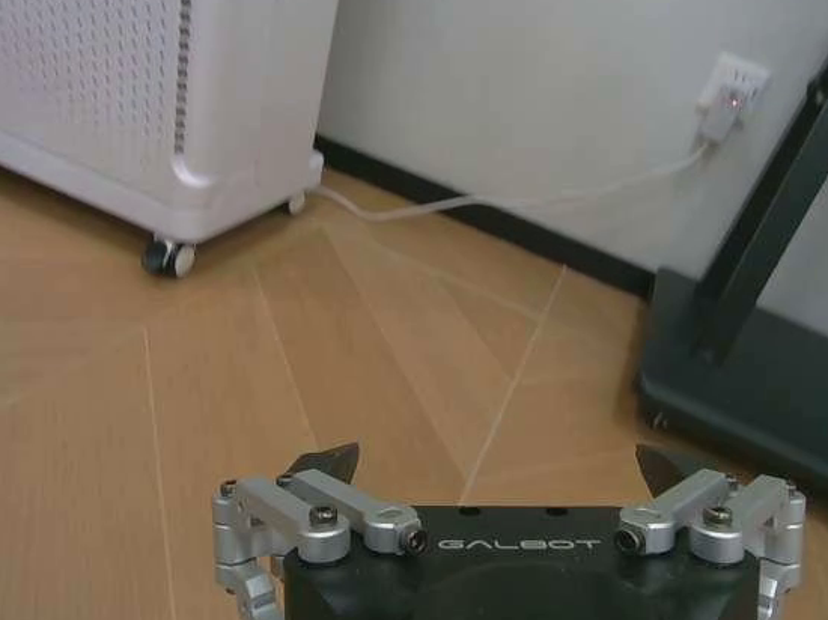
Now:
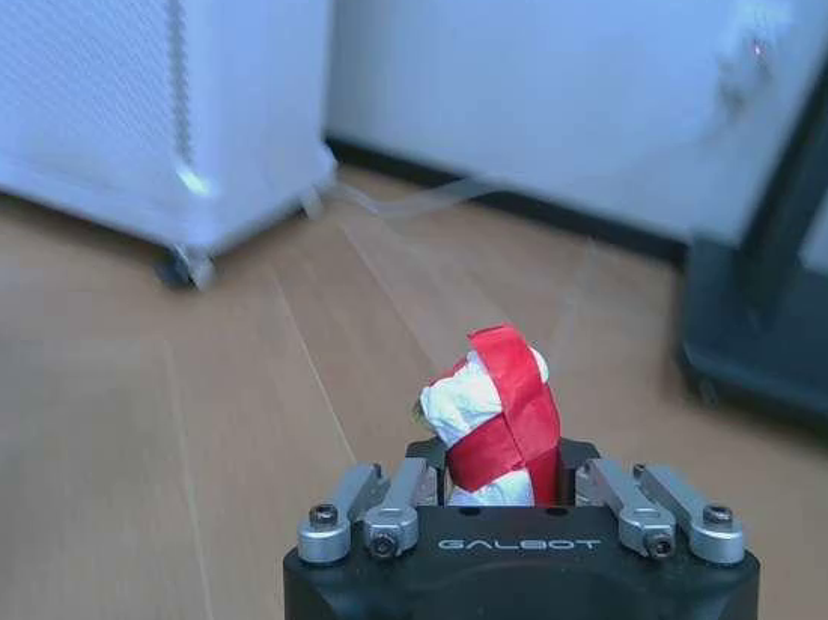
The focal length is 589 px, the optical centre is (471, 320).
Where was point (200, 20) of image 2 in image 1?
[209, 17]
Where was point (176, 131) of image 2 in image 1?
[173, 121]
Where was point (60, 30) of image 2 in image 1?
[66, 9]
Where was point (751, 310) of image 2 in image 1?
[707, 347]
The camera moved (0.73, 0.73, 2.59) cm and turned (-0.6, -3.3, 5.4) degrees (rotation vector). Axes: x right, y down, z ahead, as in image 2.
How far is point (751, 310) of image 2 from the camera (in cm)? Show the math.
Match in image 1: (707, 347)
Lens distortion: small
With the camera's turn undone = (707, 347) rotated by (0.6, 3.3, -5.4) degrees = (748, 317)
Shift in y = 317 - 310 = 7 px, too small to triangulate
Depth ≈ 71.1 cm
